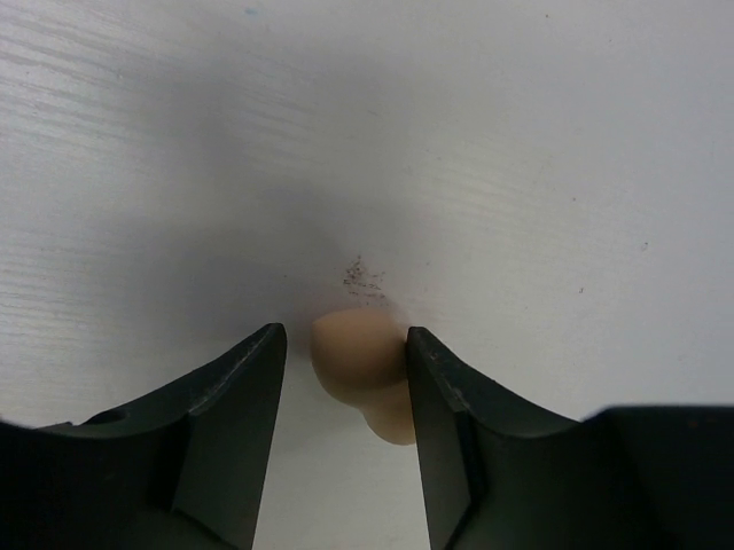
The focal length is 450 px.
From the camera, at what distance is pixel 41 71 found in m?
0.110

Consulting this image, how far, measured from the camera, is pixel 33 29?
107 mm

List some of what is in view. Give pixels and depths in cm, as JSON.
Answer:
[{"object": "sponge", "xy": [361, 359], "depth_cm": 14.0}]

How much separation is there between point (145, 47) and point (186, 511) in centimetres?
11.2

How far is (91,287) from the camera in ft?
0.426

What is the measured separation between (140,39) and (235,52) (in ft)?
0.078

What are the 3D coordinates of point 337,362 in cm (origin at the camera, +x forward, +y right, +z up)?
(14.0, -0.8, -2.5)

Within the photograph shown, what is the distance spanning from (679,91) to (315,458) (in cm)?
21.1

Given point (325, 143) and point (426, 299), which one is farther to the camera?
point (426, 299)

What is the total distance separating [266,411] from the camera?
0.402 feet

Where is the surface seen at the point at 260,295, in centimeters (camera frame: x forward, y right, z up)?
(14.9, -3.4, -0.4)

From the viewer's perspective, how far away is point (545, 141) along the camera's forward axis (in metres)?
0.168

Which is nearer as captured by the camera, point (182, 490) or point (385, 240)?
point (182, 490)

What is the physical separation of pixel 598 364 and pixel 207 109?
0.684ft

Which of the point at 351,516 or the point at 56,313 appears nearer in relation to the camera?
the point at 56,313

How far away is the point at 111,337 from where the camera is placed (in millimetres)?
136

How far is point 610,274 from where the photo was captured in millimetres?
204

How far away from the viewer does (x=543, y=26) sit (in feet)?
0.499
